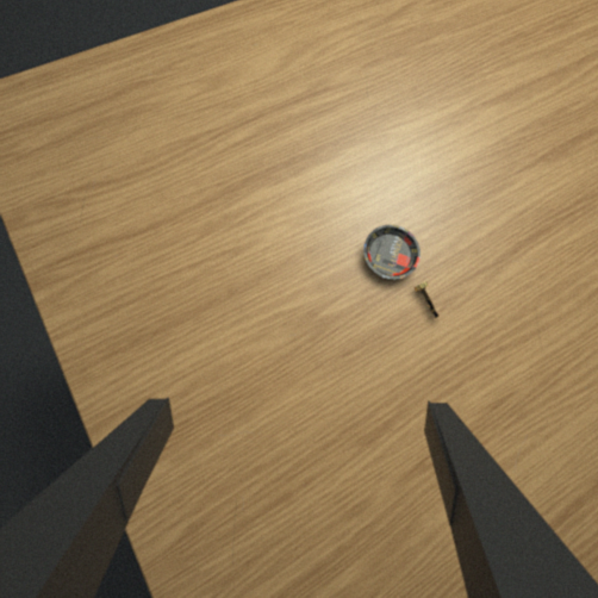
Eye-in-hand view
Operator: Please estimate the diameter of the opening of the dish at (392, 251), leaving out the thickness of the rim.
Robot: 6 centimeters
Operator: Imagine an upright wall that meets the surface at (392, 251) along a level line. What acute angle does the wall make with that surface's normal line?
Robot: 0°
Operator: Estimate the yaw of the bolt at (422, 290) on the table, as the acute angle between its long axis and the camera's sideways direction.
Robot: 67°
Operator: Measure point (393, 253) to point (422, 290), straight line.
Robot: 5 centimeters
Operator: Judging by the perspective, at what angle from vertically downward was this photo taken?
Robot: 13°
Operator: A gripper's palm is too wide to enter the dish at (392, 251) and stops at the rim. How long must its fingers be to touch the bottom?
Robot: 1 centimeter
